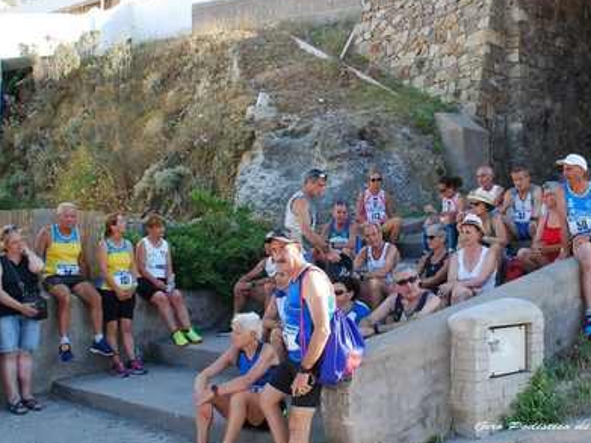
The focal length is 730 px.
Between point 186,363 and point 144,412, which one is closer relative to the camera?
point 144,412

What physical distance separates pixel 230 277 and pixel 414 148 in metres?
4.25

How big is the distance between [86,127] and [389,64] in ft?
24.2

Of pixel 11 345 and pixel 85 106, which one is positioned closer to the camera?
pixel 11 345

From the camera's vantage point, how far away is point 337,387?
14.0 ft

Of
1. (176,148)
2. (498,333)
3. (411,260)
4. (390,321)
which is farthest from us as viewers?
(176,148)

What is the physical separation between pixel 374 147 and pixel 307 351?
276 inches

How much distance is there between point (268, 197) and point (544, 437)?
250 inches

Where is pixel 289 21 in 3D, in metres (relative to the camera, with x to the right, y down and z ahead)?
(-0.13, -4.53, 16.57)

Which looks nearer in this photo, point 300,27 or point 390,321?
point 390,321

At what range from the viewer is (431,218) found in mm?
8410

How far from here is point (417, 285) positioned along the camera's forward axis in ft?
19.1

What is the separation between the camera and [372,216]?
8435 mm

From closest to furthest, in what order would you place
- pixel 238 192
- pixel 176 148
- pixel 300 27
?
pixel 238 192 → pixel 176 148 → pixel 300 27

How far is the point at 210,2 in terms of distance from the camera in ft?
61.8

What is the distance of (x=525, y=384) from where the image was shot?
4.89 meters

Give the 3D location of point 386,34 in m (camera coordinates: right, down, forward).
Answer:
(1.67, -3.46, 13.40)

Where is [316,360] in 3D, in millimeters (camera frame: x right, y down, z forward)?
(121, 787, 4149)

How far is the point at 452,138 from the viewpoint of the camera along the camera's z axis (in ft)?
36.1

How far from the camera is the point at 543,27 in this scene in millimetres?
12034

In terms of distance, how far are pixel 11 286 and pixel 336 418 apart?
3.08 meters

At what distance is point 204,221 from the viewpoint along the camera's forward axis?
848cm

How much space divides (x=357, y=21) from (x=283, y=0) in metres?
2.71
